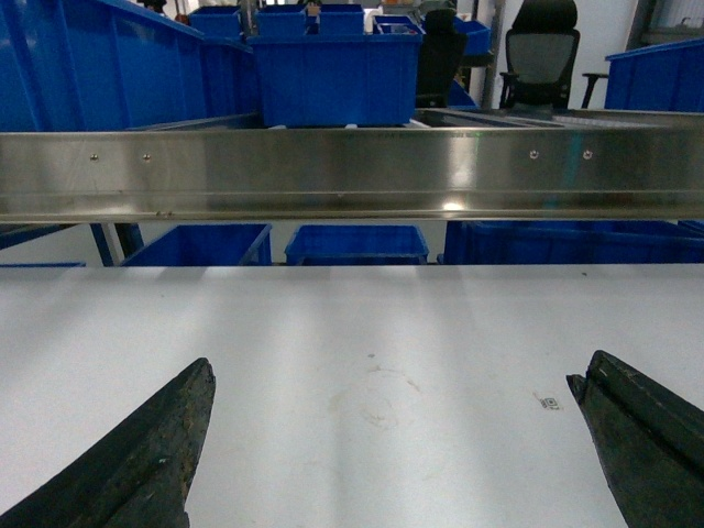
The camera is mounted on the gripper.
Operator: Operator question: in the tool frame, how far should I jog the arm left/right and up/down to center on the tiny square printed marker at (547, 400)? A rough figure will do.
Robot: 15 centimetres to the right and 21 centimetres down.
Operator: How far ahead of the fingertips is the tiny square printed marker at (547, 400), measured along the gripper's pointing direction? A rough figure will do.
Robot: 19 centimetres.
